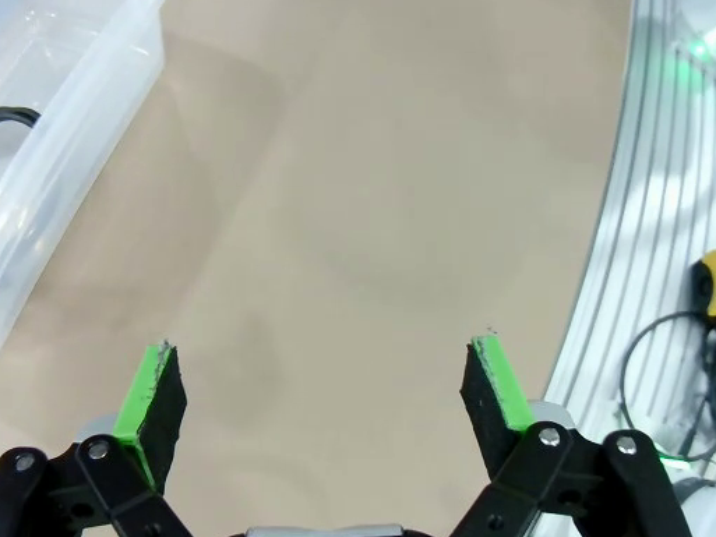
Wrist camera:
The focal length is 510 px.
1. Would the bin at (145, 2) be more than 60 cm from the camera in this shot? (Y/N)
N
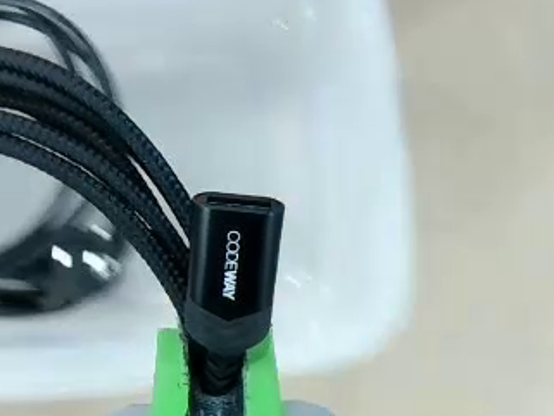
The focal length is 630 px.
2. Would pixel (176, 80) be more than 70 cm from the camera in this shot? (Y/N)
N
